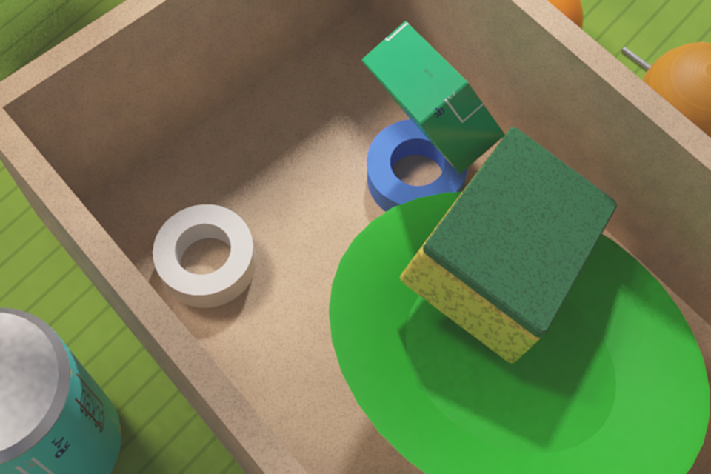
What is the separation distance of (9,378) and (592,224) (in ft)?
0.931

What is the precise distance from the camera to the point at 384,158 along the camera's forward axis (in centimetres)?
59.9

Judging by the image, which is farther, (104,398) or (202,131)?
(202,131)

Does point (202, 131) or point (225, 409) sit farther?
point (202, 131)

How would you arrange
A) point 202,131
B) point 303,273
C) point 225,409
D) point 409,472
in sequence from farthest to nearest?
point 202,131 > point 303,273 > point 409,472 > point 225,409

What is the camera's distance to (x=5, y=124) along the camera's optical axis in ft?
1.636

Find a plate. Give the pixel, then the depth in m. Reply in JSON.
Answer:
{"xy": [534, 407], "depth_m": 0.481}

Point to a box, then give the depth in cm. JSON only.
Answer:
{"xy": [434, 97], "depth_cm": 50.0}

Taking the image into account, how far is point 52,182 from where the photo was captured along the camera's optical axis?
48.4 centimetres

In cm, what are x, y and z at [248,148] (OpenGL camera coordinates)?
(-6.5, 5.4, -62.6)

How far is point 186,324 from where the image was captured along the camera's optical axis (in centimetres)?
57.7

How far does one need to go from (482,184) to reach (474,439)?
122 mm

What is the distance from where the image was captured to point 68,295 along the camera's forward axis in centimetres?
58.9

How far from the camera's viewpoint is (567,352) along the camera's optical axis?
0.508m

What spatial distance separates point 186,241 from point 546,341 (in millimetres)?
215

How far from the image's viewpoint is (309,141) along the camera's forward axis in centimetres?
62.7

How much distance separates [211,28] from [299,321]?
17.2 cm

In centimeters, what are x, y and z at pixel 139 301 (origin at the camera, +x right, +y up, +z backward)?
(-9.6, -2.9, -45.7)

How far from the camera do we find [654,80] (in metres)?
0.586
